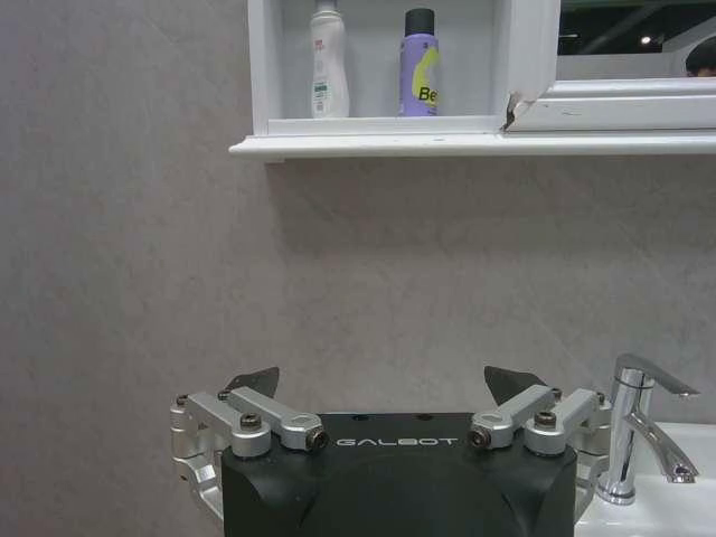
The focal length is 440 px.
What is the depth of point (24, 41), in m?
0.607
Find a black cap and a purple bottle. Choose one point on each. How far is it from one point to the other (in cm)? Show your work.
Black cap: pixel (418, 19), depth ≈ 49.3 cm
Purple bottle: pixel (418, 50), depth ≈ 49.6 cm
Offset in the image plane ≈ 3.4 cm
Depth offset = 49.6 - 49.3 = 0.3 cm
Total distance = √(offset in the image plane² + depth offset²) = √(3.4² + 0.3²) = 3.4 cm
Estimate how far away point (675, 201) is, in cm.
56.9
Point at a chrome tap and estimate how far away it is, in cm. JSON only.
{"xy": [638, 375], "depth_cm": 51.8}
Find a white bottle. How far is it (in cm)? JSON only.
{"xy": [329, 88], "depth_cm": 51.0}
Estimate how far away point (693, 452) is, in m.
0.611
